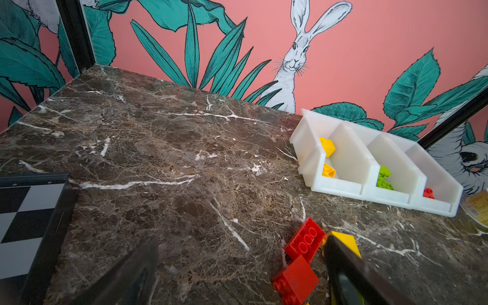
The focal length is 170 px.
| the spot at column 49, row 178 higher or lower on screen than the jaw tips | higher |
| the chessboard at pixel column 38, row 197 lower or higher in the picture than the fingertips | higher |
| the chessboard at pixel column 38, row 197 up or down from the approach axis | down |
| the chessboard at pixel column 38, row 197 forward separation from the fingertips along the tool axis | 7.3 cm |
